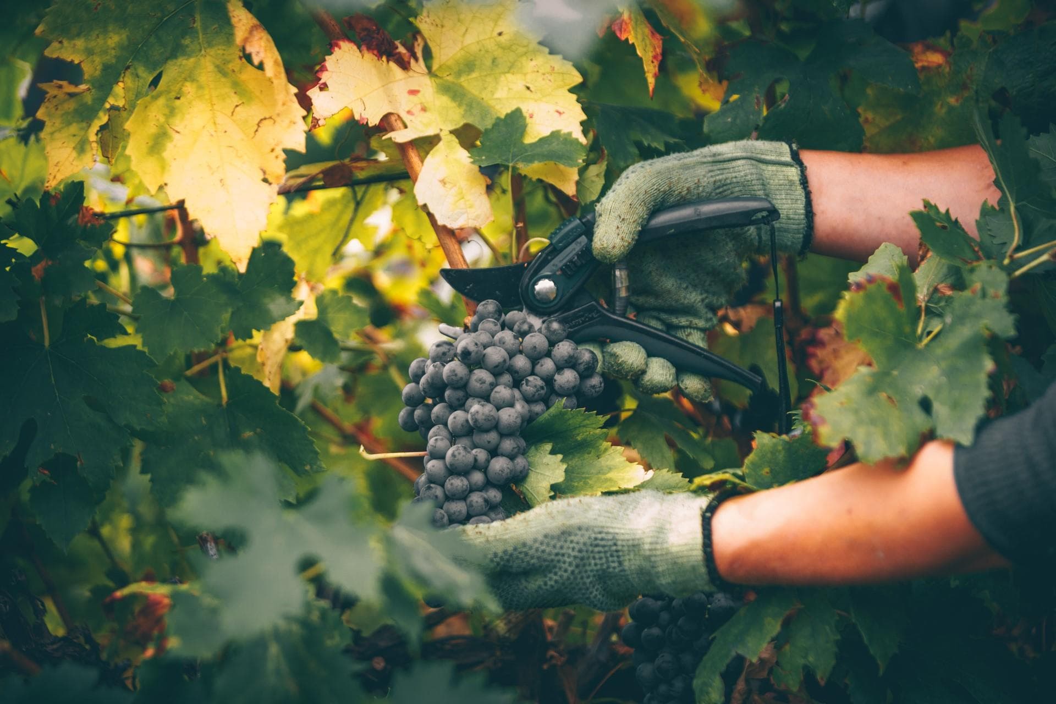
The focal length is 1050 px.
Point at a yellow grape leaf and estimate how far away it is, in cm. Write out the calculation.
Location: (454, 187)
Endpoints: (433, 149), (473, 225)
Size in the image = sqrt((473 - 433)^2 + (225 - 149)^2) = 86 px
Actual size: about 5.1 cm
Depth = focal length * actual size / size in the image = 1050 * 5.1 / 86 = 62.3 cm
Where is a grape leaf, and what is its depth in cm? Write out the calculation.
Location: (912, 364)
Endpoints: (830, 444), (984, 267)
Size in the image = sqrt((984 - 830)^2 + (444 - 267)^2) = 235 px
Actual size: about 11.3 cm
Depth = focal length * actual size / size in the image = 1050 * 11.3 / 235 = 50.5 cm
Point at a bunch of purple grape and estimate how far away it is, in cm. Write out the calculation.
Location: (488, 406)
Endpoints: (433, 522), (547, 320)
Size in the image = sqrt((547 - 433)^2 + (522 - 320)^2) = 232 px
Actual size: about 13.2 cm
Depth = focal length * actual size / size in the image = 1050 * 13.2 / 232 = 59.7 cm
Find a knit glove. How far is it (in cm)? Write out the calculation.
Location: (695, 256)
Endpoints: (615, 376), (758, 142)
Size in the image = sqrt((758 - 615)^2 + (376 - 142)^2) = 274 px
Actual size: about 18.3 cm
Depth = focal length * actual size / size in the image = 1050 * 18.3 / 274 = 70.1 cm
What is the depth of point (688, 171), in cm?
67.9
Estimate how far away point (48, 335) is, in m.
0.623
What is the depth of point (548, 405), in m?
0.622
